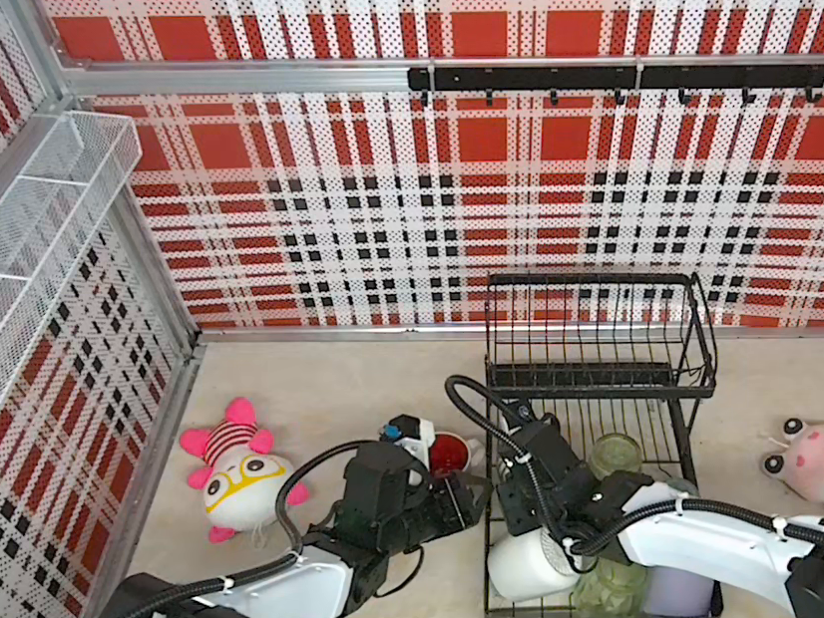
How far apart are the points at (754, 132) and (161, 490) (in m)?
0.97
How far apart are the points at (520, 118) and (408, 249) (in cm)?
28.7
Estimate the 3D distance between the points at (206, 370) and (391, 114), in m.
0.53
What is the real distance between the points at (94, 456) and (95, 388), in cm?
9.4
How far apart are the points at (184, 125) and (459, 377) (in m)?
0.56
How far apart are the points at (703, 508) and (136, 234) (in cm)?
92.2
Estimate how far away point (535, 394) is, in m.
0.82
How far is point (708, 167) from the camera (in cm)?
105.3
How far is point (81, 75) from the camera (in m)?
0.90
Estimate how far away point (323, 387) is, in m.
1.17
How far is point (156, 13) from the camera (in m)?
0.87
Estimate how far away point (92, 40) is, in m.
0.89
